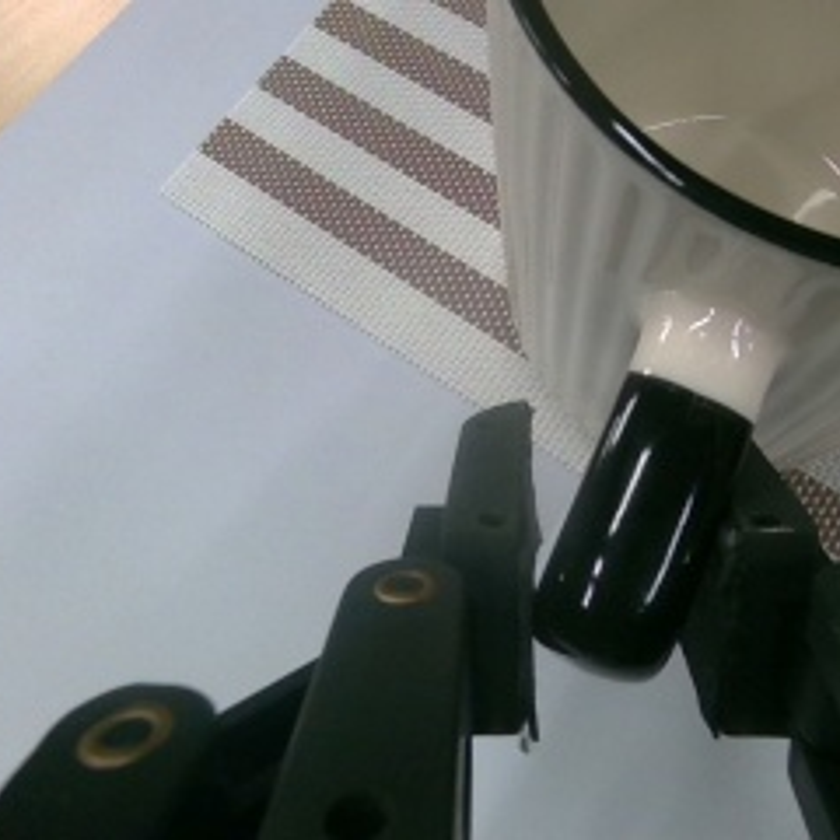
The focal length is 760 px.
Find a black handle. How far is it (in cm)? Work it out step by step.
Location: (621, 575)
Opposite edges: (587, 661), (695, 392)
Size in the image = √((695 − 587)² + (661 − 392)²) = 290 px
Real size ≈ 2.5 cm
Distance = focal length × real size ÷ size in the image = 760 × 2.5 ÷ 290 = 6.6 cm
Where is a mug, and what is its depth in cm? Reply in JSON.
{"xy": [761, 169], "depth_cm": 16.8}
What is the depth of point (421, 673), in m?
0.060
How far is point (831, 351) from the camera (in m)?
0.067
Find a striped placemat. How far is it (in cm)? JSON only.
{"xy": [337, 176], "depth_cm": 18.5}
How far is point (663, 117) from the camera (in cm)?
16.5
